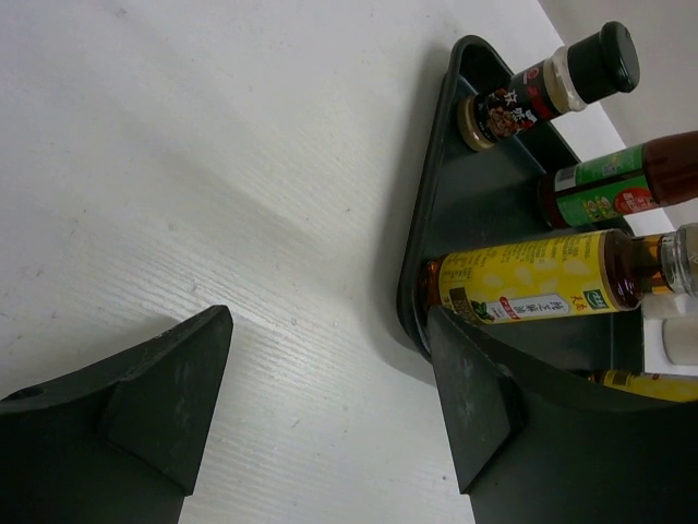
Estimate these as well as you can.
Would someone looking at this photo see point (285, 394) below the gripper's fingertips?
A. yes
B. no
A
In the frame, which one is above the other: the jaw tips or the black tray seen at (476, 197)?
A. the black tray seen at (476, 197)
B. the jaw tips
A
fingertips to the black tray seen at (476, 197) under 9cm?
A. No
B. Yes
A
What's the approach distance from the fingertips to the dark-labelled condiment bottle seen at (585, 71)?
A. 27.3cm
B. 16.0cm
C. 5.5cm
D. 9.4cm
B
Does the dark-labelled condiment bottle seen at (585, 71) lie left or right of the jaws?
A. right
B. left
A
